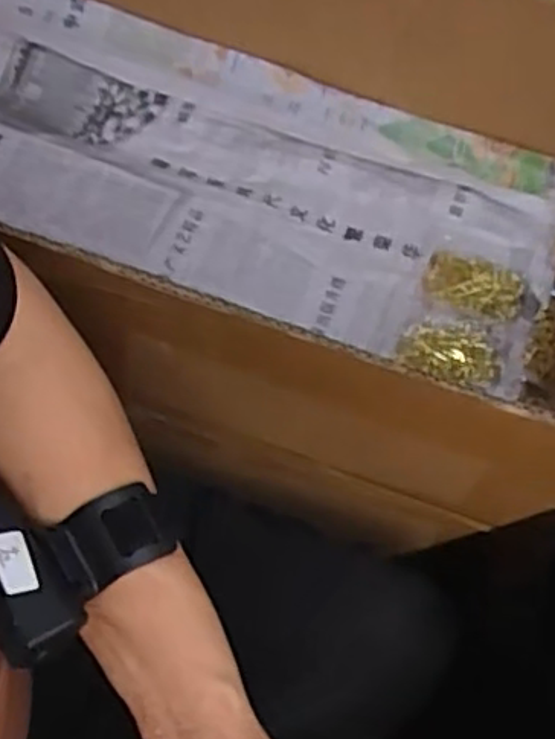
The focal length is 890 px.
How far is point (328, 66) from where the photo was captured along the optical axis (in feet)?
2.374

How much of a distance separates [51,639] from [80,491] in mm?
66

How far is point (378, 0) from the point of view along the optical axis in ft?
2.171

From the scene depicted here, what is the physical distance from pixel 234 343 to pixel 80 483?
14.5 cm

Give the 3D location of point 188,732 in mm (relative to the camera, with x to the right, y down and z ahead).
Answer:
(-36, 147, 350)

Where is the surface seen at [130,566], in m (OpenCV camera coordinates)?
(-0.063, 0.084, 0.373)

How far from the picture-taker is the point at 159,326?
1.679 feet

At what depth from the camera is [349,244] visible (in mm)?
691

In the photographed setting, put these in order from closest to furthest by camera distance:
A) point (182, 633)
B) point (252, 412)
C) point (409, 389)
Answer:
point (182, 633) < point (409, 389) < point (252, 412)

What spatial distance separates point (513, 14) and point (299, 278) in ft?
0.754

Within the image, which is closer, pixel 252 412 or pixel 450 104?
pixel 252 412

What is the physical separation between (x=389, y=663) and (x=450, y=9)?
1.475ft

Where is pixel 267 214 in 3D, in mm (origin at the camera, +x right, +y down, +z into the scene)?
(-8, -116, 683)

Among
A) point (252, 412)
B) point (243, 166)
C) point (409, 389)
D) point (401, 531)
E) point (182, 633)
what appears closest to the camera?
point (182, 633)

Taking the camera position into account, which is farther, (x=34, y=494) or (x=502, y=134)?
(x=502, y=134)

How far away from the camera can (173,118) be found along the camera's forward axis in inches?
28.28

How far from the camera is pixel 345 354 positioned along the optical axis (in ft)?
1.550

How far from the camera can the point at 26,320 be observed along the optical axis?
39.4 centimetres

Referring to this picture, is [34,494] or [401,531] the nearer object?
[34,494]

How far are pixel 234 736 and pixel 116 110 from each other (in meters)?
0.523

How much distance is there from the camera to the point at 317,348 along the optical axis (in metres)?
0.474

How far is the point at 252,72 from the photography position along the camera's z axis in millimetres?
741

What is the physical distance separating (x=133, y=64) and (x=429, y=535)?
43.5 cm
